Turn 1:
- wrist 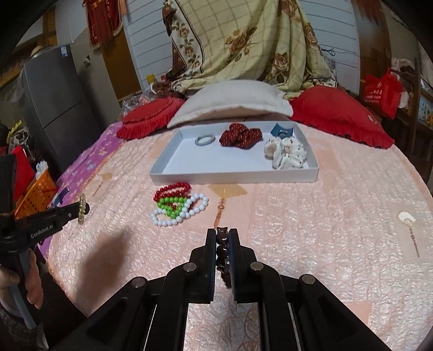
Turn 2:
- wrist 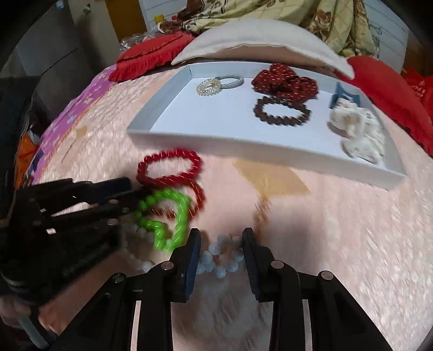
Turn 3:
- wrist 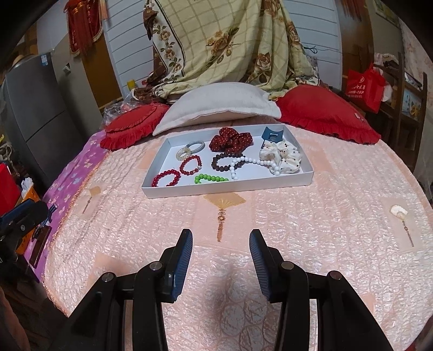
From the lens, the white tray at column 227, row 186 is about 296 mm away.
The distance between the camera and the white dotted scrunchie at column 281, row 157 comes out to 314 mm.
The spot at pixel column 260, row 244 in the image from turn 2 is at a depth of 121 mm.
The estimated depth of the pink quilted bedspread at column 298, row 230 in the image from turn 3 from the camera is 231 mm.
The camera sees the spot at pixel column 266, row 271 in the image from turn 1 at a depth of 73 mm.
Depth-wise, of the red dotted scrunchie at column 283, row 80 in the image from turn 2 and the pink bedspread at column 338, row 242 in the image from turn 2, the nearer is the pink bedspread.
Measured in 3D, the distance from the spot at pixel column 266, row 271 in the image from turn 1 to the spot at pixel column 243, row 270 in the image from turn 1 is 13 mm.
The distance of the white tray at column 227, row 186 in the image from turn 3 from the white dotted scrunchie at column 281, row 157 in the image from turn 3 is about 128 mm.
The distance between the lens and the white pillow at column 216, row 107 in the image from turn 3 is 462 mm.
